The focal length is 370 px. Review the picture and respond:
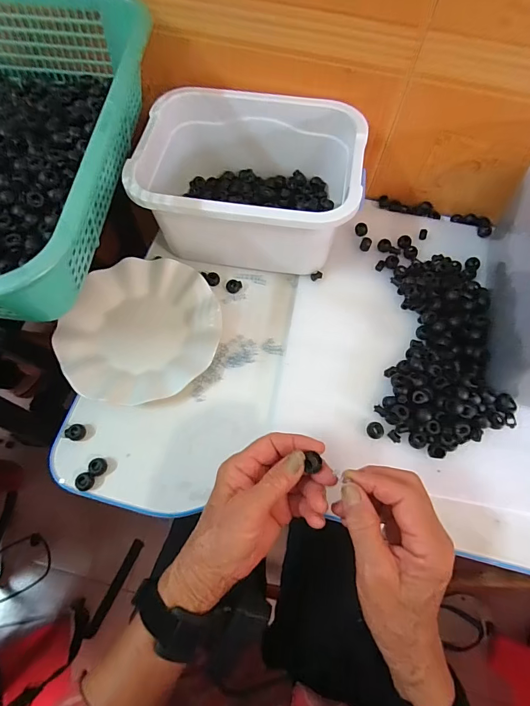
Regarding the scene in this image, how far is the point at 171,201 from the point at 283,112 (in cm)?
20.1

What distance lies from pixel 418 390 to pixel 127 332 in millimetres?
340

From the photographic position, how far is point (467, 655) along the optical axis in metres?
0.851

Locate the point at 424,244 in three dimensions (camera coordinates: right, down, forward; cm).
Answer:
(21.6, -14.7, 50.8)

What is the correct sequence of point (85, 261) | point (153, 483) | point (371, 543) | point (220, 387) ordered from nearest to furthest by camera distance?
point (371, 543), point (85, 261), point (153, 483), point (220, 387)

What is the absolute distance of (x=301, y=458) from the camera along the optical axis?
0.307 metres

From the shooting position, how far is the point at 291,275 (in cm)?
49.3

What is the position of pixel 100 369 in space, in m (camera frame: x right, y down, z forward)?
(-0.185, 0.019, 0.423)

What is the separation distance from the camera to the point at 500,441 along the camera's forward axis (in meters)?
0.403

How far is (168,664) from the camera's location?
0.290 meters

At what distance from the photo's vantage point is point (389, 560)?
260mm

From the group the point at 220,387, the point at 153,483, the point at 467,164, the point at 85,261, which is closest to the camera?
the point at 85,261

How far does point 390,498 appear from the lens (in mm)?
276

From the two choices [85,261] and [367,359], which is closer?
[85,261]

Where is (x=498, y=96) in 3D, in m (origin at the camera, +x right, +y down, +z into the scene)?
(0.257, -0.282, 0.412)

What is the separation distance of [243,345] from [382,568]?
0.886 ft

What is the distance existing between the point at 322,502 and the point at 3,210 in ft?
1.279

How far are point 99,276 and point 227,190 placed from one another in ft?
0.681

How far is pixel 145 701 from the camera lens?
0.905ft

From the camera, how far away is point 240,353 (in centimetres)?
44.5

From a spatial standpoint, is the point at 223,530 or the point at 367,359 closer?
the point at 223,530

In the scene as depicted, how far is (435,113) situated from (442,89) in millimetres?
24

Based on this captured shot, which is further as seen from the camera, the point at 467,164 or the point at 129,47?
the point at 467,164
